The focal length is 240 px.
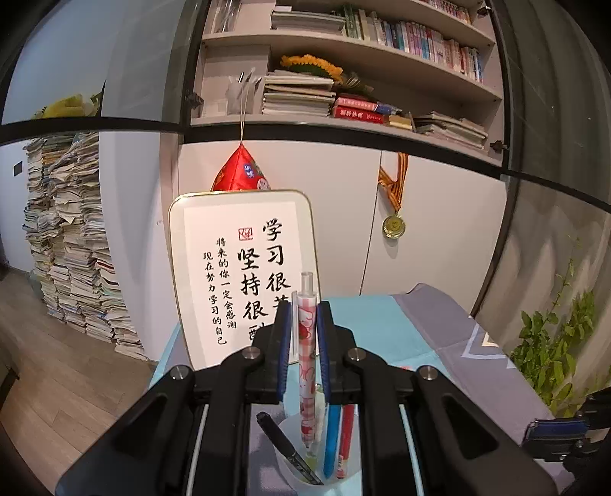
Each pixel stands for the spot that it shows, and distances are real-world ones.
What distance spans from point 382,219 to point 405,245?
0.375 ft

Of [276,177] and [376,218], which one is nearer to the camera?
[276,177]

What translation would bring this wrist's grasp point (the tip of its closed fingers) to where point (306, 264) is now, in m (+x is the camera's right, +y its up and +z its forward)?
(0.000, 0.014, 0.189)

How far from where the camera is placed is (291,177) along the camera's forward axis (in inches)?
21.54

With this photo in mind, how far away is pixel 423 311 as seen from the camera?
1.408 ft

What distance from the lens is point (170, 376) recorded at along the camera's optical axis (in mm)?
61

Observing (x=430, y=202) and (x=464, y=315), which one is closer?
(x=464, y=315)

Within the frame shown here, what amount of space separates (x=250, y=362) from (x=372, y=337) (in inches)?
13.26

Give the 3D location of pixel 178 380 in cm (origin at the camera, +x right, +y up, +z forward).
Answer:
(-4.3, -4.4, 6.0)

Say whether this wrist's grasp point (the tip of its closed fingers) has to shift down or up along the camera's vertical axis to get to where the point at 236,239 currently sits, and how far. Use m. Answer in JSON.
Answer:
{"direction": "up", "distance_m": 0.047}

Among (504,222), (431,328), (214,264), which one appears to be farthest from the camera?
(504,222)

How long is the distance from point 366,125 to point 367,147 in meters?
0.058

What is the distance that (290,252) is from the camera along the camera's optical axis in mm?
311

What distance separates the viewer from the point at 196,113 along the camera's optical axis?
51.9 centimetres

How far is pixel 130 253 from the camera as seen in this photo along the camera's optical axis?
0.526 metres

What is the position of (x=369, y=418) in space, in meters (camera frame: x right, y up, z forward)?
(0.017, -0.045, 0.049)

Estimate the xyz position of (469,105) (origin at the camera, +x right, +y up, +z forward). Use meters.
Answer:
(0.680, 0.599, 0.660)

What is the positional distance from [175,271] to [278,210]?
0.155m

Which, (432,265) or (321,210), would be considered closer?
(321,210)

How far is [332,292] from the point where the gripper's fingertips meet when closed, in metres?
0.566

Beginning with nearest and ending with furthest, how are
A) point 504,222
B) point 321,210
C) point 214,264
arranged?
1. point 214,264
2. point 321,210
3. point 504,222

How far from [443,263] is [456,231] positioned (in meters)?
0.117

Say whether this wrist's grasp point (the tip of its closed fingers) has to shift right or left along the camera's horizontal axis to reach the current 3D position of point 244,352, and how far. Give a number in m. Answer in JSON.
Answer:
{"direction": "left", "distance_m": 0.023}

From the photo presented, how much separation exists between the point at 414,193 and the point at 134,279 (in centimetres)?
85.0

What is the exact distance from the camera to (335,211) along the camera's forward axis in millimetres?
589

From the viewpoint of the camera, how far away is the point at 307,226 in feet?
1.060

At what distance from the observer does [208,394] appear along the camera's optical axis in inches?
2.54
